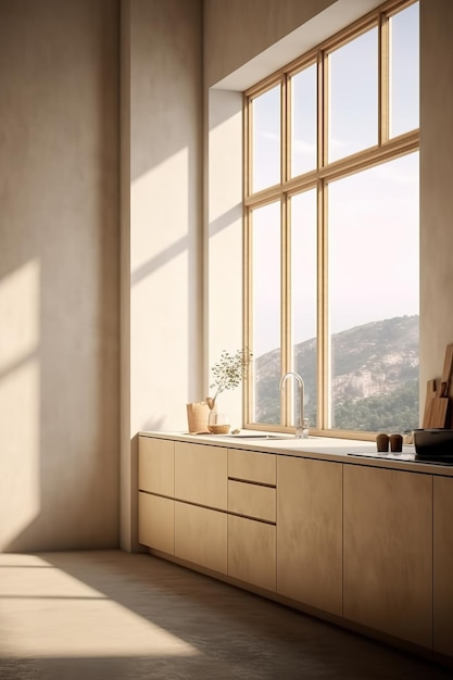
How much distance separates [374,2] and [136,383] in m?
3.01

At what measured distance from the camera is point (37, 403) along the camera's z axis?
291 inches

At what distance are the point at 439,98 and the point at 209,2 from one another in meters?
3.10

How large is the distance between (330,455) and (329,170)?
2.23 meters

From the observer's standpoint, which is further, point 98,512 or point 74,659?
point 98,512

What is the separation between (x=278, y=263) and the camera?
24.0 feet

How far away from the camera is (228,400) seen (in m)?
7.67

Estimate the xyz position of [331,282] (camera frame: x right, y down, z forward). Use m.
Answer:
(0.65, -0.35, 6.62)

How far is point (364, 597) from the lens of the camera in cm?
468

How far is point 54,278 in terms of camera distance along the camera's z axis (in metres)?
7.48

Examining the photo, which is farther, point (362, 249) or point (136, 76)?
point (136, 76)

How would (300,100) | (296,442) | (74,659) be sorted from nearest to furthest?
(74,659), (296,442), (300,100)

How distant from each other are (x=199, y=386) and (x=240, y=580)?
79.5 inches

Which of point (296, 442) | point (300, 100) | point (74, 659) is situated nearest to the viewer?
point (74, 659)

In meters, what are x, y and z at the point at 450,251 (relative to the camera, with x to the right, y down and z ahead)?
(1.05, -0.42, 5.06)

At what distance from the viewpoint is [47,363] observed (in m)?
7.45

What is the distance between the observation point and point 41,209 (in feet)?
24.5

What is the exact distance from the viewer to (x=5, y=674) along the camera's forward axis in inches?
162

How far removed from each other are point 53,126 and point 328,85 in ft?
6.65

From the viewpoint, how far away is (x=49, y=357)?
7449mm

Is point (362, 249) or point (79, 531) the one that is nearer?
point (362, 249)

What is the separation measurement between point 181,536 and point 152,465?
0.67 m

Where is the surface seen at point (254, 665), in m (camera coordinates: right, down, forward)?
(0.11, 1.29, 4.27)
